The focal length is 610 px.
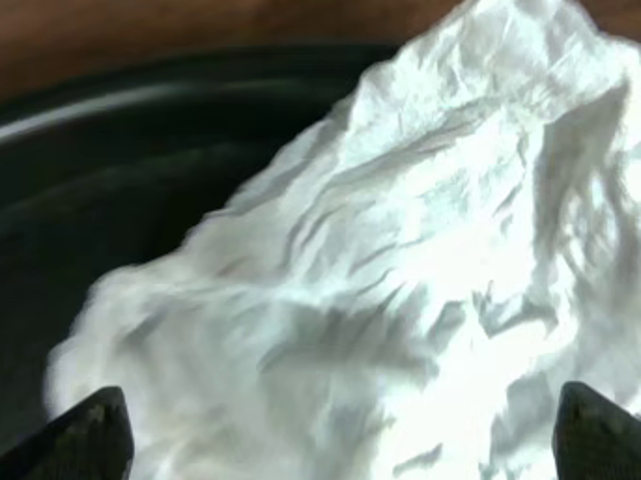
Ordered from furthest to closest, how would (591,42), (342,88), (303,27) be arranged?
(303,27), (342,88), (591,42)

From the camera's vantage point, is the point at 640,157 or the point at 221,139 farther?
the point at 221,139

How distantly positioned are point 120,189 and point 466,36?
3.06 inches

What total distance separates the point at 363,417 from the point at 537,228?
47 mm

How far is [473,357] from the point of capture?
11.4cm

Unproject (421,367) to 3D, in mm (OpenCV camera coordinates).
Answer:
(19, 23, 114)

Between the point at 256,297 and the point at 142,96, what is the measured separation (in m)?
0.044

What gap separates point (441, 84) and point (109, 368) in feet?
0.267

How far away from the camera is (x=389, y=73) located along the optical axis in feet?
0.333

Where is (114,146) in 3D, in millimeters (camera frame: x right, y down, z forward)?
(-41, -19, 122)

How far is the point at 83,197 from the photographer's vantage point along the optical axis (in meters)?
0.129

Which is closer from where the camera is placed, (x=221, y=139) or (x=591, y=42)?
(x=591, y=42)

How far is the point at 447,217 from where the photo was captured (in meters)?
0.107

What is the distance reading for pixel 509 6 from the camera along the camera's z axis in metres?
0.093

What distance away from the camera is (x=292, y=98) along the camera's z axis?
0.115 metres

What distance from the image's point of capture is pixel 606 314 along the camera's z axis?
0.107 m

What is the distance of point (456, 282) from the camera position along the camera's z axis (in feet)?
0.366

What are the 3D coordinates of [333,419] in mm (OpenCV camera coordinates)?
(3, 34, 117)

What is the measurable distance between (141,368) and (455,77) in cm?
7.9

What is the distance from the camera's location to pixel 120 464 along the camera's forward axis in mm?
95

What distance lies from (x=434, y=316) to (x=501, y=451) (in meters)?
0.031

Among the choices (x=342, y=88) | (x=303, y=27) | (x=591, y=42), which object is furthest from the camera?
(x=303, y=27)
